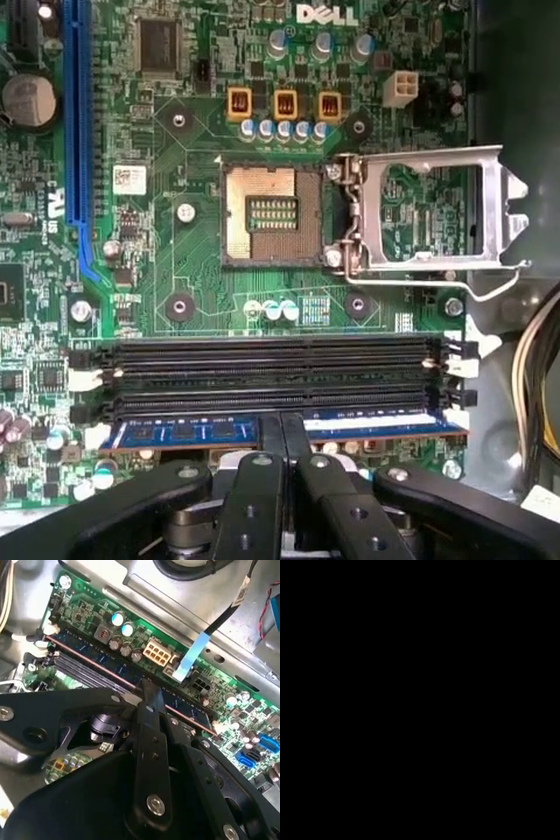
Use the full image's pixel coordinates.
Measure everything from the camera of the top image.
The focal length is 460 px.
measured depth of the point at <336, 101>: 0.189 meters
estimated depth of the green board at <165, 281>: 0.184 meters
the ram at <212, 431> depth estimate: 0.174 meters
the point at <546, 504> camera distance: 0.189 meters
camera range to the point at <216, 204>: 0.188 meters
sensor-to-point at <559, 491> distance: 0.217 meters
